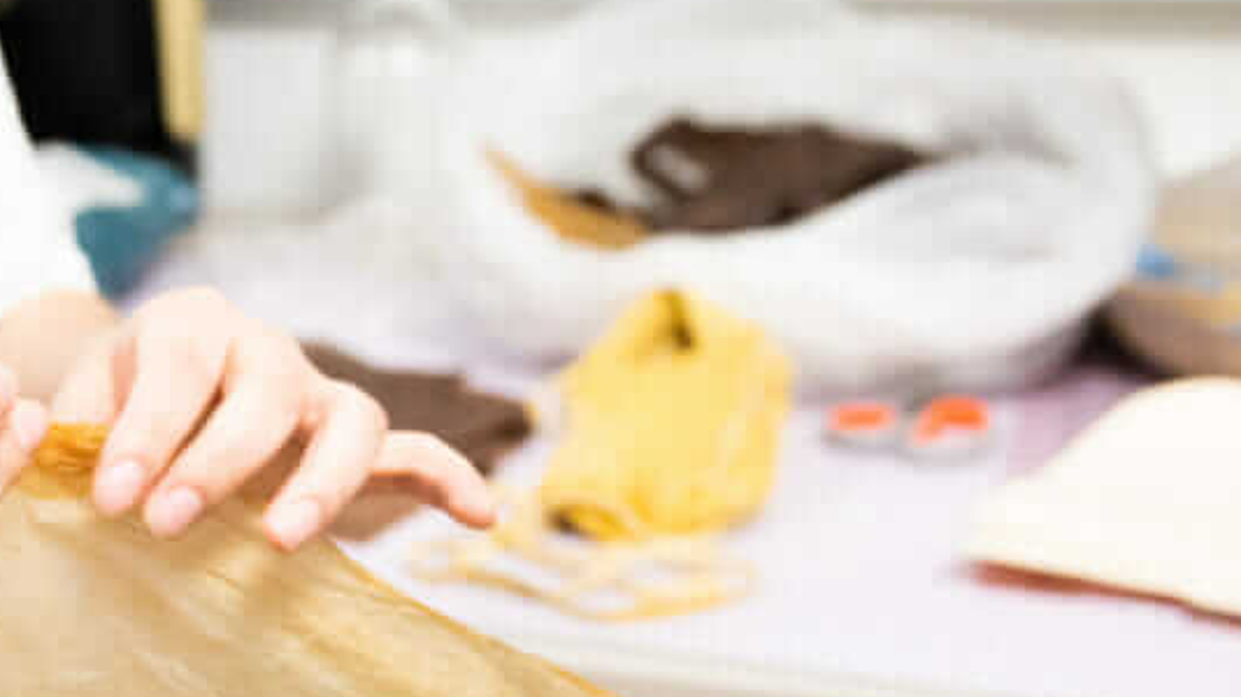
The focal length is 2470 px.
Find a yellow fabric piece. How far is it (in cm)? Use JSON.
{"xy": [584, 570], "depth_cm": 139.6}
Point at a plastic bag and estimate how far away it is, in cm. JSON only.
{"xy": [833, 268], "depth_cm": 159.8}
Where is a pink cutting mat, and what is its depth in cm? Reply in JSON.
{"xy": [974, 623], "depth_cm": 134.0}
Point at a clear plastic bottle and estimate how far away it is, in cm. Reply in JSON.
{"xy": [382, 61], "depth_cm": 203.8}
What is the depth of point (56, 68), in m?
2.015
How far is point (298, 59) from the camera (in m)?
2.143
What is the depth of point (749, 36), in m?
1.832
